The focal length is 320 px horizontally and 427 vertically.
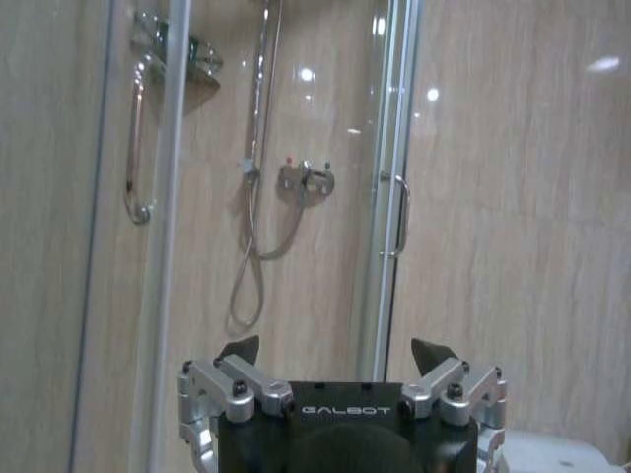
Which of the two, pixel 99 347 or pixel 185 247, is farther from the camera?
pixel 185 247

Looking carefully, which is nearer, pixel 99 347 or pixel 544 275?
pixel 99 347

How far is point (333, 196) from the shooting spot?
1.196 m

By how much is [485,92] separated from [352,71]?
0.506 m

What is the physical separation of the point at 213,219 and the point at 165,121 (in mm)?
769

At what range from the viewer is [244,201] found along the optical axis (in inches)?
46.58

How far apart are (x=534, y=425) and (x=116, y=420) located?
1.494 metres

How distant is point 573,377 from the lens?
3.940 ft

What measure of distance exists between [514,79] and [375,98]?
0.531 metres

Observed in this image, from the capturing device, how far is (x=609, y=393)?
1.200m

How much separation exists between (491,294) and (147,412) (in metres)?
1.170

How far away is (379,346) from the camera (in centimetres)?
79.5

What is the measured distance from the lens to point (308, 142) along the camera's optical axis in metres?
1.199

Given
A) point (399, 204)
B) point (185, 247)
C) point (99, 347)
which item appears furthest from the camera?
point (185, 247)

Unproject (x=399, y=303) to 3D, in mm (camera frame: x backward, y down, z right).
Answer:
(-1197, 178, 299)

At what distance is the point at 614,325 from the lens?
1.206m

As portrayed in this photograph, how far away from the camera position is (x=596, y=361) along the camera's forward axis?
1.203 meters

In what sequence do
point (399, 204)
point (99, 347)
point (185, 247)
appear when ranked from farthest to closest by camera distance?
point (185, 247) > point (99, 347) > point (399, 204)

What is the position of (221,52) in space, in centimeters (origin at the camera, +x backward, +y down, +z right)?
(-118.7, -51.6, -36.1)

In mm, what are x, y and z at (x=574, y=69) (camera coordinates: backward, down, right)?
(-1213, -481, 964)

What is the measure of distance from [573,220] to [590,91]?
1.217 feet

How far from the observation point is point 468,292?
1.203 metres

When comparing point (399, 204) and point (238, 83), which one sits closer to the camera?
point (399, 204)
